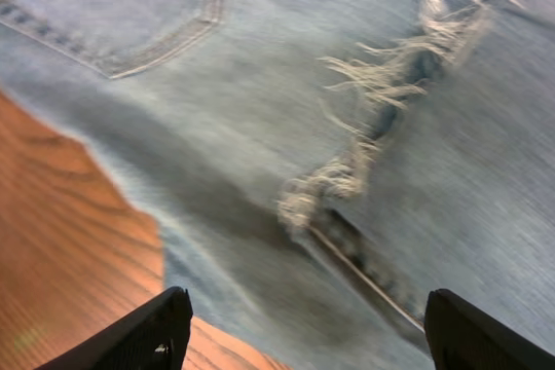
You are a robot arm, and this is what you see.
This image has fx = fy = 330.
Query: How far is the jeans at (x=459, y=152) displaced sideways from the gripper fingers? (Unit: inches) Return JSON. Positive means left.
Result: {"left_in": -2.8}
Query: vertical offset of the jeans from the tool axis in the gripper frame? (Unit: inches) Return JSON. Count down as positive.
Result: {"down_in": -0.8}
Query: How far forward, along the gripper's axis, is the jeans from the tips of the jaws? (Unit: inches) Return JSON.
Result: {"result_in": 3.1}
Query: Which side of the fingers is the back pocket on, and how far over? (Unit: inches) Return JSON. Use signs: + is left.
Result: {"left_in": 4.2}
